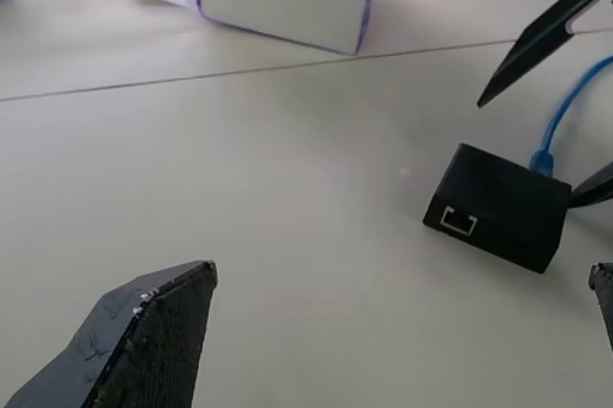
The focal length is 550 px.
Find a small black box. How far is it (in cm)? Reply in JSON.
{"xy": [501, 207], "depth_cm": 21.1}
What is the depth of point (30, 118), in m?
0.208
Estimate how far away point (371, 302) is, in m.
0.186
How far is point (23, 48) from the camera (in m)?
0.235
